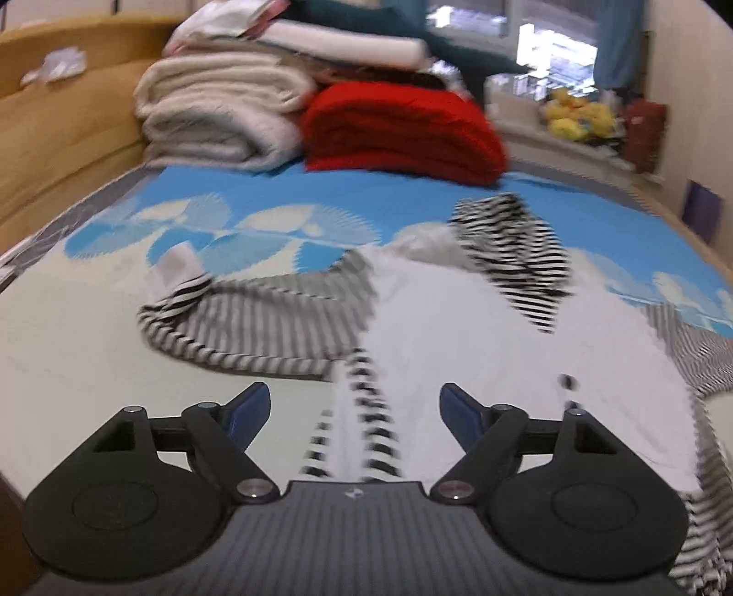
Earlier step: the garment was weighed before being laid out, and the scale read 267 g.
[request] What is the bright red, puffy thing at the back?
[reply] It looks like a folded red blanket or quilt.
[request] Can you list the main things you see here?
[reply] Hooded top, bed, folded bedding, curtains, yellow plush toys, black gripper
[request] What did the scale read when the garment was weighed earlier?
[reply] 267 g
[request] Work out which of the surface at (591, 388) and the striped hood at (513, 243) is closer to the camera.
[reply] surface at (591, 388)
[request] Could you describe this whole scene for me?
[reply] A white top with black-and-white striped sleeves is spread out on a bed with a blue and pale patterned cover. Folded bedding is piled at the far end, near a window with blue curtains. Two black gripper jaws reach in from the bottom of the view.
